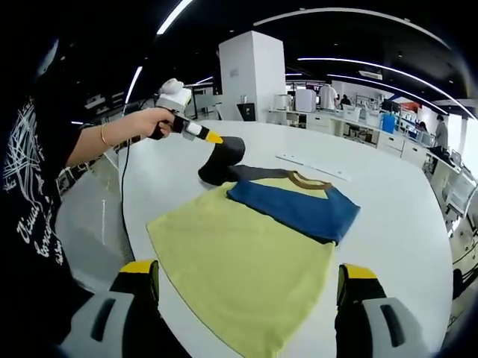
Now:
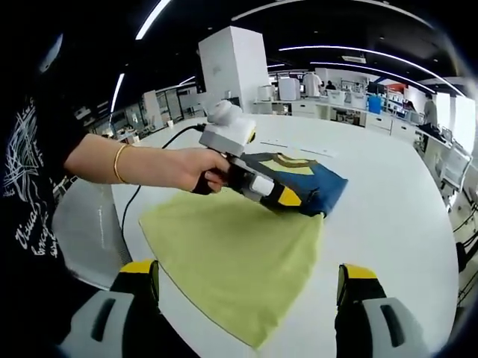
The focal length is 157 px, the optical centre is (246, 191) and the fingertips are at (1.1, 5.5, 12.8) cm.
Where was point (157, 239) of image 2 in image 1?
[165, 248]
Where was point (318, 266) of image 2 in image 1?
[326, 293]
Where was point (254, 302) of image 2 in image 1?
[261, 323]
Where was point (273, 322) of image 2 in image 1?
[278, 344]
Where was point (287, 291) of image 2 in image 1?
[294, 315]
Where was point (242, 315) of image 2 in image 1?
[248, 334]
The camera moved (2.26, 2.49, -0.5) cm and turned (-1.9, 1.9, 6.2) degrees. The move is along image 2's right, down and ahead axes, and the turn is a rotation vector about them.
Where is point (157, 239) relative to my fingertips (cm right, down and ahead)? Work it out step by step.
Same point in image 1: (165, 248)
Lens distortion: too large to triangulate
Depth ~ 26.6 cm
Right of the camera ~ -17.5 cm
Down from the camera ~ 9.4 cm
From the fingertips = (right, down, depth) - fingertips = (-17.5, 9.4, 26.6) - (1.1, 5.5, 12.8) = (-18.6, 3.9, 13.8) cm
Is that point where the fingertips would close? no
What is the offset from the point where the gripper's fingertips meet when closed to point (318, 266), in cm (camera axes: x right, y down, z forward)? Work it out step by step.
Same point in image 1: (326, 293)
Lens distortion: too large to triangulate
Depth ~ 18.7 cm
Right of the camera ~ 10.2 cm
Down from the camera ~ 10.6 cm
From the fingertips = (right, down, depth) - fingertips = (10.2, 10.6, 18.7) - (1.1, 5.5, 12.8) = (9.1, 5.1, 5.9) cm
Is that point where the fingertips would close? no
